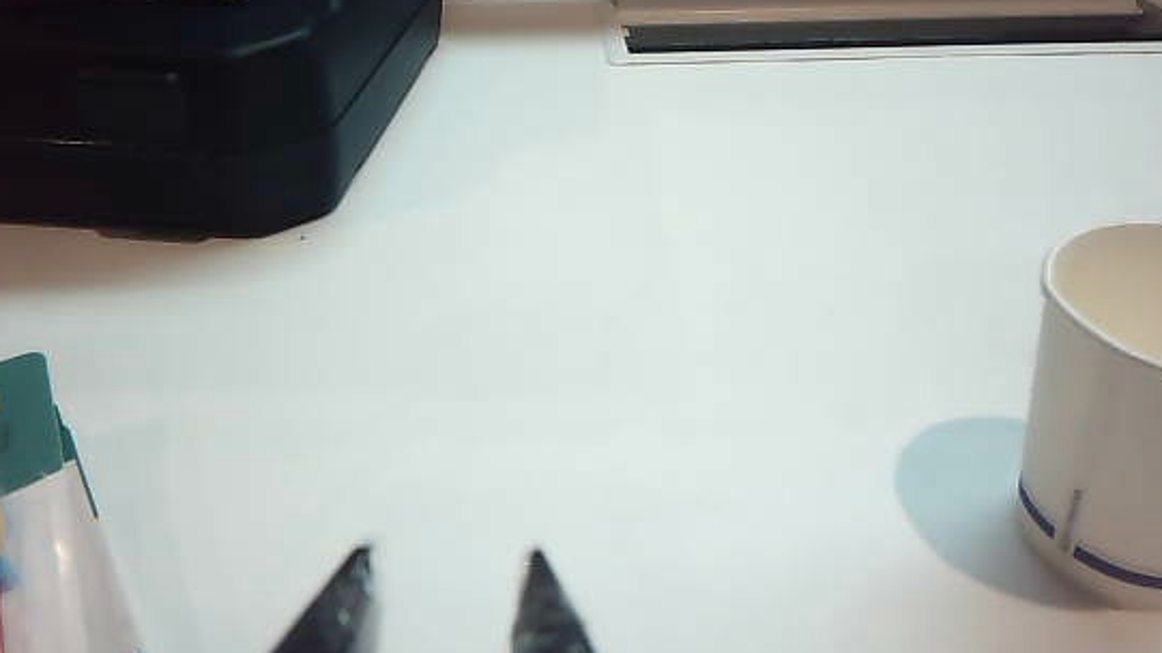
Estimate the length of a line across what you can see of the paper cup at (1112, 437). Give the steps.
Actual size ≈ 10.3 cm
Opposite edges: (1112, 224), (1112, 604)
Size in pixels = 604 - 224 = 380 px
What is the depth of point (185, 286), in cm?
40.3
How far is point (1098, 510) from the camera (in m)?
0.254
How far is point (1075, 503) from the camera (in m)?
0.259
